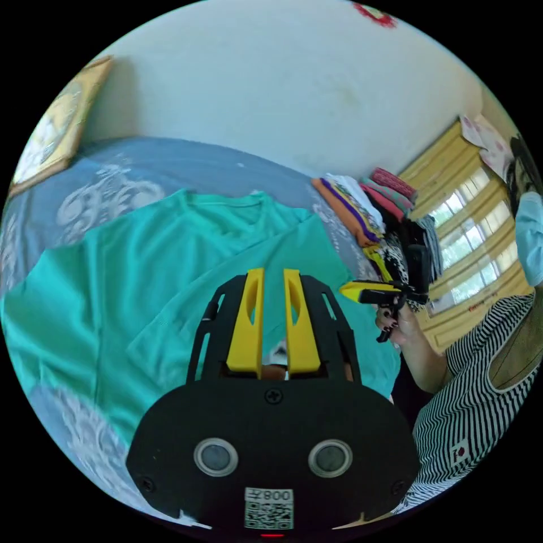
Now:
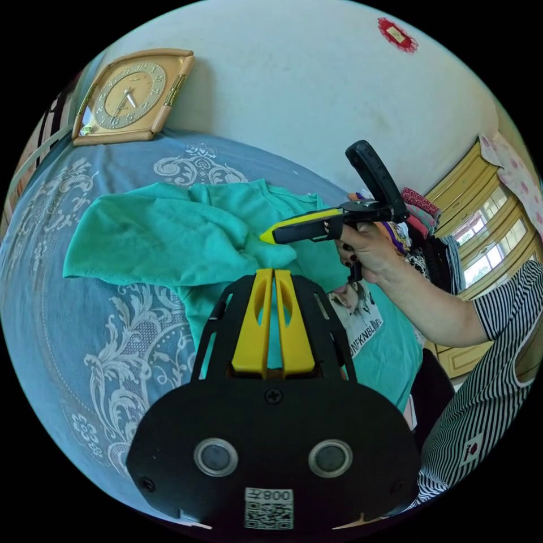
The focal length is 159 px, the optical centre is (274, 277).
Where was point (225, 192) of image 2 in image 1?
[125, 227]
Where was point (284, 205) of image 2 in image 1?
[209, 224]
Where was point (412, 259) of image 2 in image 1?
[387, 250]
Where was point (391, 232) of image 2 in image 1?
[362, 222]
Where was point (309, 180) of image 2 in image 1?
[257, 171]
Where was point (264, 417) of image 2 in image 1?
on the gripper
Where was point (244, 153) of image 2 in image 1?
[171, 152]
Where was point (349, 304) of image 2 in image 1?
hidden
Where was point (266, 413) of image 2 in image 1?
on the gripper
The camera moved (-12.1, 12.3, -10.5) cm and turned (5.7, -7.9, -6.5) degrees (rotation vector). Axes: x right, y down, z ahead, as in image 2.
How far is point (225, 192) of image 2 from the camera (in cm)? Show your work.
Match in image 1: (125, 227)
Lens distortion: too large to triangulate
Depth: about 38.0 cm
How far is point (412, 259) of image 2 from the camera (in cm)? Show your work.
Match in image 1: (387, 250)
Lens distortion: too large to triangulate
Depth: about 77.6 cm
